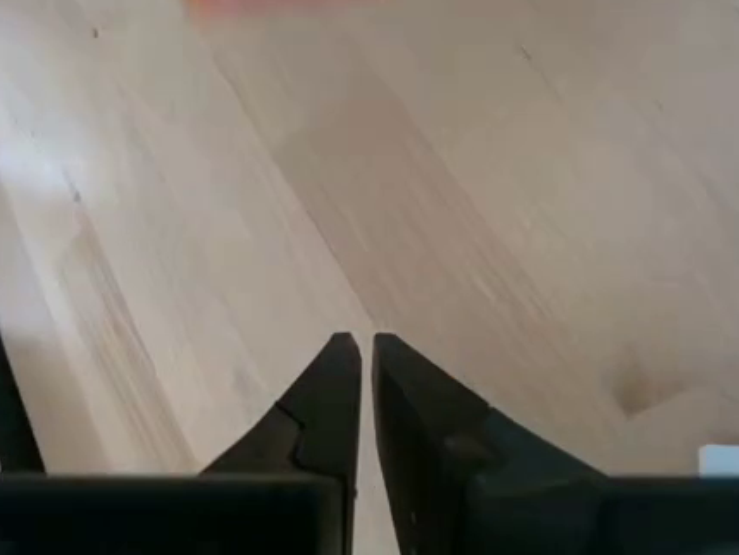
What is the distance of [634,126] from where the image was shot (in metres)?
0.149

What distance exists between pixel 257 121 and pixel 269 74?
17 mm

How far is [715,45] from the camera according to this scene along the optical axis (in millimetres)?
142

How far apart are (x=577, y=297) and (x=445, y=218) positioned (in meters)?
0.043

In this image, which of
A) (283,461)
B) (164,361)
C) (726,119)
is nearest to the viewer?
(283,461)

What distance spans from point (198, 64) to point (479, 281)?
0.463ft

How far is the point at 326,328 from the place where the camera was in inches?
7.30

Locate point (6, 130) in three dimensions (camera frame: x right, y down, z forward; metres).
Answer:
(-0.190, -0.077, 0.274)

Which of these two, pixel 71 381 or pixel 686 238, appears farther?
pixel 71 381

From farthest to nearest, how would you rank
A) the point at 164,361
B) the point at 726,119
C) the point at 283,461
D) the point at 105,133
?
the point at 105,133, the point at 164,361, the point at 726,119, the point at 283,461

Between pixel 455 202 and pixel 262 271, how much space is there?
7.3cm

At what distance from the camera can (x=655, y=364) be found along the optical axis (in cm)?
14.5

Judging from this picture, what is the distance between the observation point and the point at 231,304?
0.667ft

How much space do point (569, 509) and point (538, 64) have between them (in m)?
0.143

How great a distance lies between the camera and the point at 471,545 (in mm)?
63

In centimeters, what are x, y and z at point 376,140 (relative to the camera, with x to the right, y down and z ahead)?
(0.2, -4.4, 18.1)

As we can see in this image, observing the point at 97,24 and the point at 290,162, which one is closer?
the point at 290,162

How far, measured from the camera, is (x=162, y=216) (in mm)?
221

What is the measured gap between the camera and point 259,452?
6.1 cm

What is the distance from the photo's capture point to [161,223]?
22.1cm

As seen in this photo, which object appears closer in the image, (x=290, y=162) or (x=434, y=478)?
(x=434, y=478)

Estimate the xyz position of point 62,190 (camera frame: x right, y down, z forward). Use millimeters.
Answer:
(-145, -41, 250)

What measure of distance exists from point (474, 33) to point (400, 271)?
0.243ft
